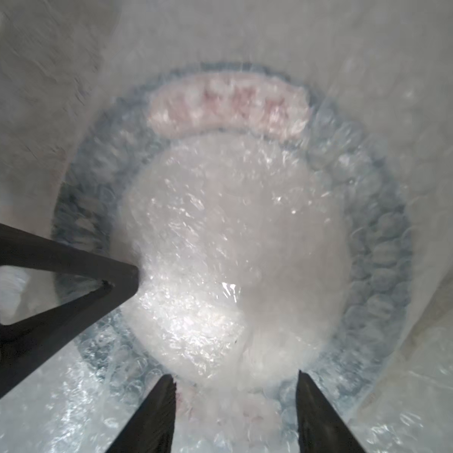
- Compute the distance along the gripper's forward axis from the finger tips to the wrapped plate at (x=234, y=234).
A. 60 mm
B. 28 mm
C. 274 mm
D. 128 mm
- A
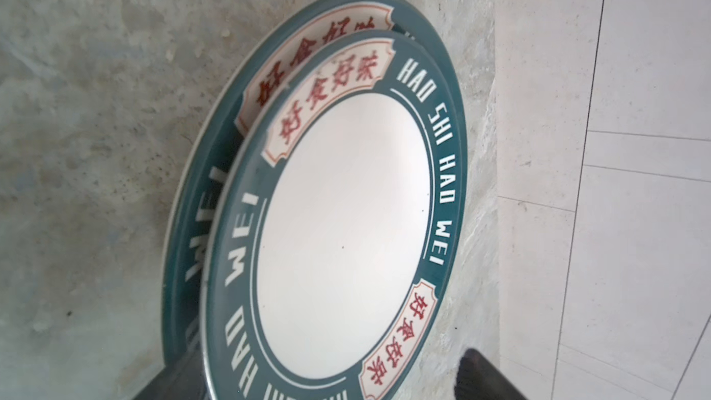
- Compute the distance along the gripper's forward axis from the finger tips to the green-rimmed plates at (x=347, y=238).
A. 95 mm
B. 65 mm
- B
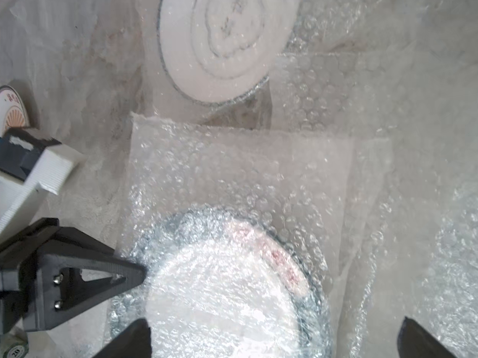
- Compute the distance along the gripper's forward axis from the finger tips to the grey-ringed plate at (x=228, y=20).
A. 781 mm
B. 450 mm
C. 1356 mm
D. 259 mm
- D
